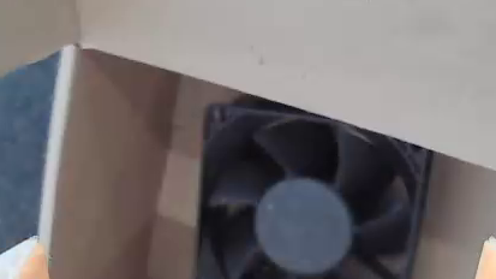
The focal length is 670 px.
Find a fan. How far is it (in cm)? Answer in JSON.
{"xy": [314, 199], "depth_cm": 26.4}
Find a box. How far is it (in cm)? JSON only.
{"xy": [429, 0], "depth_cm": 15.8}
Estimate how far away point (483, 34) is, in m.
0.16
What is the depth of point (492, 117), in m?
0.17
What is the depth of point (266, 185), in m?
0.27
